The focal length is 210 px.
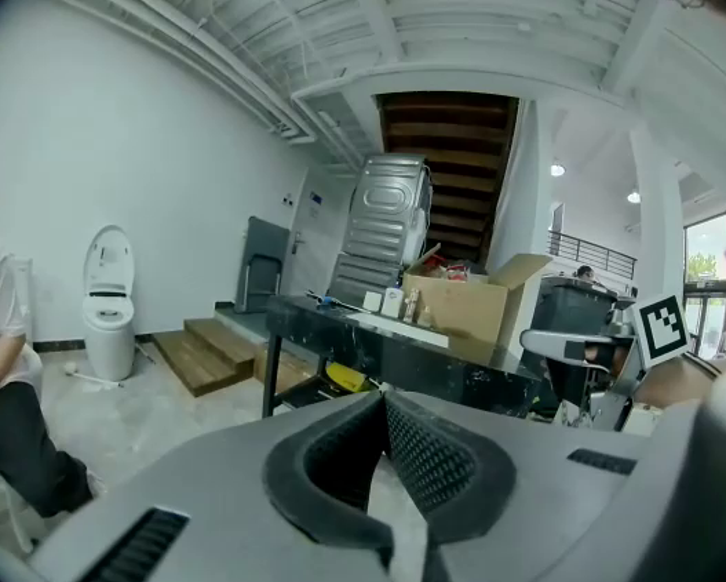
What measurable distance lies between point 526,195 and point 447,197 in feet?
4.099

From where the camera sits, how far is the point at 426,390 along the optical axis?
600 millimetres

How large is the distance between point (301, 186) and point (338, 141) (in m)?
0.901

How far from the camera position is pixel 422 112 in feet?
5.435

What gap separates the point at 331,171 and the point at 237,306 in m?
2.726

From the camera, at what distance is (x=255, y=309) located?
250.2 centimetres

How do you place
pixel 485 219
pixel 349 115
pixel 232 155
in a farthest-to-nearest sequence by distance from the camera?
pixel 485 219 > pixel 349 115 > pixel 232 155

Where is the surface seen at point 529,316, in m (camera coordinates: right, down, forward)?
(1.028, 0.159, 1.054)

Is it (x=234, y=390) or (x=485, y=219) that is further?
(x=485, y=219)

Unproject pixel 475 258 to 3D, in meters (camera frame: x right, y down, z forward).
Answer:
(1.737, -0.507, 2.917)

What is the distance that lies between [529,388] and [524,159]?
1.991m

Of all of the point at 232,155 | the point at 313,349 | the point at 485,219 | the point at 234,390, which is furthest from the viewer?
the point at 485,219

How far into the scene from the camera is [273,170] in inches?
95.26

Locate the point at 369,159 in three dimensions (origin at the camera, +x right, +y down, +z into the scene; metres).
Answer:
(0.042, -1.072, 1.530)

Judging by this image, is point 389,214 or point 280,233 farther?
point 280,233

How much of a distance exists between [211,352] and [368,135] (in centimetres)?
287.6

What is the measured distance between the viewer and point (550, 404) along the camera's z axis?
986 millimetres

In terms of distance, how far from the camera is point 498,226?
232.3 cm

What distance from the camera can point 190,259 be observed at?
5.898ft

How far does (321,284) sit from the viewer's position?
4.029 m

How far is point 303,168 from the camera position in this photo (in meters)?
2.871

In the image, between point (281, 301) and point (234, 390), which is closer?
point (281, 301)

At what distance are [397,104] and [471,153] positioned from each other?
94.7 centimetres
